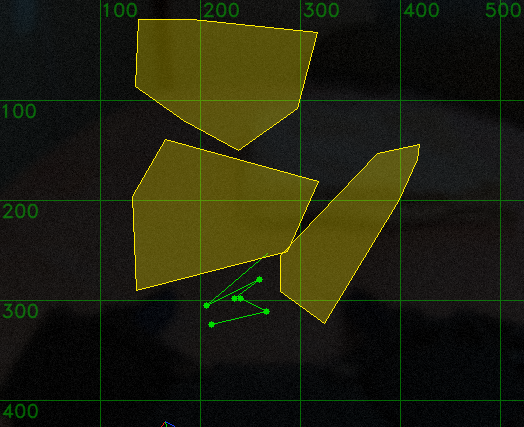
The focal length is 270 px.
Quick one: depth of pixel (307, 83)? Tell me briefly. About 52.5 inches.
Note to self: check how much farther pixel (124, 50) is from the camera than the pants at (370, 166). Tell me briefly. Depth difference is 29.3 inches.
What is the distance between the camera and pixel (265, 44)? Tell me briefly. That's 49.0 inches.
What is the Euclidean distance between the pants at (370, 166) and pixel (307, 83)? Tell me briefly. It's about 51.0 inches.
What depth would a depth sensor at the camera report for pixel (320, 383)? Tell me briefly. Estimated at 2.1 inches.
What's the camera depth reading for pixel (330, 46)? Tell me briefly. About 46.2 inches from the camera.
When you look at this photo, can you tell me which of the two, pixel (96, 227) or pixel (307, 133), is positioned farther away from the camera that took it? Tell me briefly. Pixel (307, 133), by depth.
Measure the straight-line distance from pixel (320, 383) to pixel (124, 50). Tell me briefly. The distance is about 55.1 inches.
